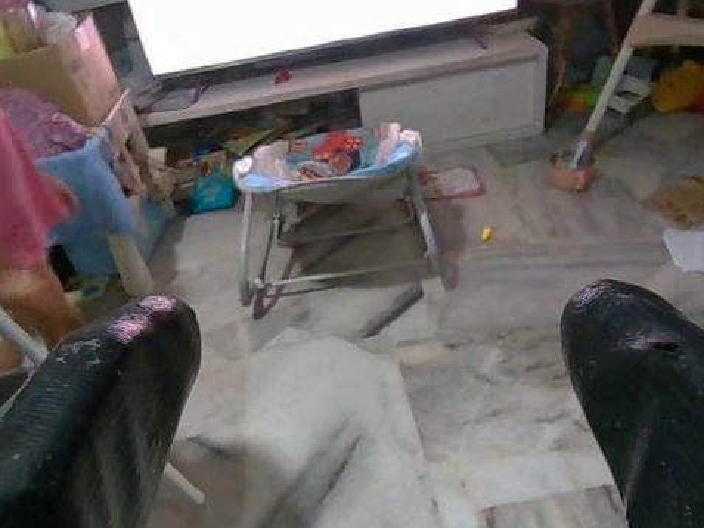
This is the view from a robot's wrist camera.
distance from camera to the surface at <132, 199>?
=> 1.5 m
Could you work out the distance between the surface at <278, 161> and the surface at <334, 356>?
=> 0.6 m
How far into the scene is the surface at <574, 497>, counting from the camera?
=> 0.9 m
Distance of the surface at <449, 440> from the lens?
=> 1.0 m
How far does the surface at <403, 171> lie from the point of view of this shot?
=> 1.2 m
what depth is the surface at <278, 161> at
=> 1.5 m
